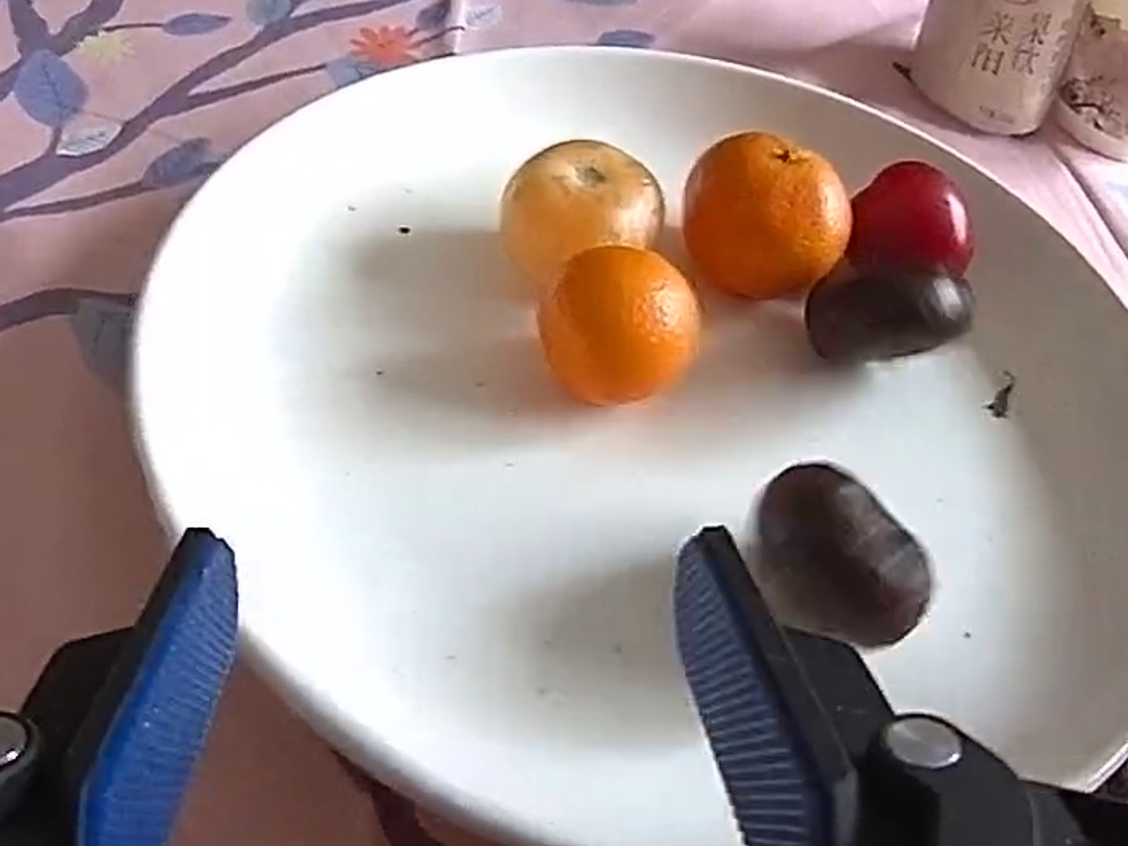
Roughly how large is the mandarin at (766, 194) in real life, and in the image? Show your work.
Real span ~ 4.3 cm
Edges: (766, 134), (766, 298)
Span in the image = 298 - 134 = 164 px
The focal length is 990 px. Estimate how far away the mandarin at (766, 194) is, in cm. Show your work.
Depth = focal length * real span / span in the image = 990 * 4.3 / 164 = 26.0 cm
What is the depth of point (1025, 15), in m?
0.324
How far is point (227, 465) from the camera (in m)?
0.189
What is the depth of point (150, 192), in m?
0.293
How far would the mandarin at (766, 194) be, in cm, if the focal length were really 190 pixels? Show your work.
Depth = focal length * real span / span in the image = 190 * 4.3 / 164 = 5.0 cm
